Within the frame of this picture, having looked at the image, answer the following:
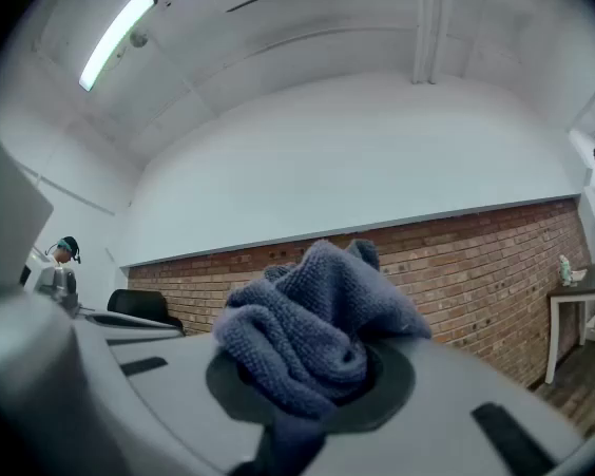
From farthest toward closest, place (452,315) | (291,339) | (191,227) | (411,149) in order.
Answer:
1. (191,227)
2. (411,149)
3. (452,315)
4. (291,339)

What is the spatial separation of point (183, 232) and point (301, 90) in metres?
1.705

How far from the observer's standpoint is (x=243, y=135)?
1.248m

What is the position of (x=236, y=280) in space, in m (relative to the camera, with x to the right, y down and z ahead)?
(-0.407, 0.280, 1.027)

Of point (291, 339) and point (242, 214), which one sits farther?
point (242, 214)

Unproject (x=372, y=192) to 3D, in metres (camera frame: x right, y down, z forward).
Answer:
(0.392, -0.239, 0.759)

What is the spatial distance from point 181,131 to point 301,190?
2.167m

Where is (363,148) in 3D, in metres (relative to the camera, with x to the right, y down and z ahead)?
(0.397, -0.557, 0.853)

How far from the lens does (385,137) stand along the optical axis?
32.64 inches

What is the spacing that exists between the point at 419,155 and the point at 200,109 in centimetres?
234.5

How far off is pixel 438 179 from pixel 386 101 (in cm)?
82.3

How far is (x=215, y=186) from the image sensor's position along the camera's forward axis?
114.5 cm

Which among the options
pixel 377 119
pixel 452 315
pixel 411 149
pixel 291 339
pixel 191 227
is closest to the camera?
pixel 291 339

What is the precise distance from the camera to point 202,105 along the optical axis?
145.7 cm

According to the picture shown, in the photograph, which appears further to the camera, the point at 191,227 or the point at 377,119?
the point at 191,227

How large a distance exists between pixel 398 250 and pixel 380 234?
133 millimetres

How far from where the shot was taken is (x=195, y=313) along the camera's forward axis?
41.95 inches

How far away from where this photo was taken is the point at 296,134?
3.439 ft

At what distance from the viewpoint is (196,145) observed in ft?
4.900

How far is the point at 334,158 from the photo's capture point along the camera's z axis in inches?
35.00

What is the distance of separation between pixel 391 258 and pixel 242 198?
97.5 cm

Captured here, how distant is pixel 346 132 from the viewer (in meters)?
0.926

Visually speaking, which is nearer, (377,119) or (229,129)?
(377,119)
